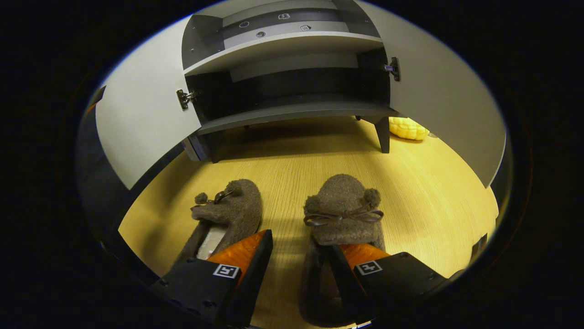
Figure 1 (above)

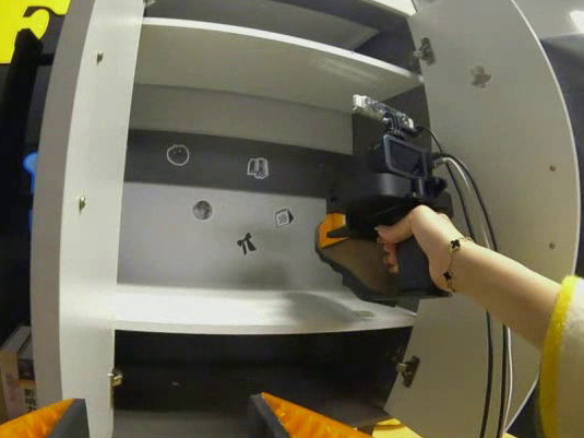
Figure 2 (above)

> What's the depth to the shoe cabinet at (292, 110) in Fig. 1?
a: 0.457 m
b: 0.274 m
b: 0.274 m
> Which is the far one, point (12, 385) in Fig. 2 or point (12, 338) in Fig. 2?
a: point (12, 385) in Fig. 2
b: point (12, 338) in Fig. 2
b: point (12, 338) in Fig. 2
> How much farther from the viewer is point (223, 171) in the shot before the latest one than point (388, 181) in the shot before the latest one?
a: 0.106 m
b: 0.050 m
a: 0.106 m
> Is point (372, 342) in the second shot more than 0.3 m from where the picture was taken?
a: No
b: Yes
b: Yes
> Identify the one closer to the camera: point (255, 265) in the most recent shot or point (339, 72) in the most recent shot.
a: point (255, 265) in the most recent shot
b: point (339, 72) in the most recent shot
b: point (339, 72) in the most recent shot
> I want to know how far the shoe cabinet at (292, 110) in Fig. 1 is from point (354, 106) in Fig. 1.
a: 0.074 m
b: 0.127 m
b: 0.127 m
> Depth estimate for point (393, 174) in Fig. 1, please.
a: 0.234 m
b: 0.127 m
a: 0.234 m
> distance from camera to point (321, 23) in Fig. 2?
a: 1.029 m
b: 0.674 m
b: 0.674 m
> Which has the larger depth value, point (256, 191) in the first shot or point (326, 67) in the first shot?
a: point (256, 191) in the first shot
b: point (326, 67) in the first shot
b: point (326, 67) in the first shot
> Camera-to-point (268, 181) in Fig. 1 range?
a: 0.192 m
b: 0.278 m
b: 0.278 m
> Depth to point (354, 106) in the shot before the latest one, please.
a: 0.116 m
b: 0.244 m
b: 0.244 m
